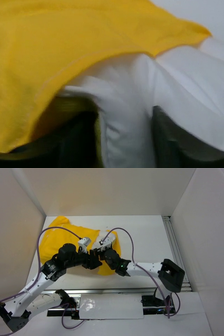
[INFO] pixel <222, 91> camera depth: 18.6 cm
[INFO] larger camera distance pixel <150, 115> or the pillow at <217, 102>: The pillow at <217, 102>
[INFO] closest between pixel <158, 71> and pixel <112, 99>: Pixel <112, 99>
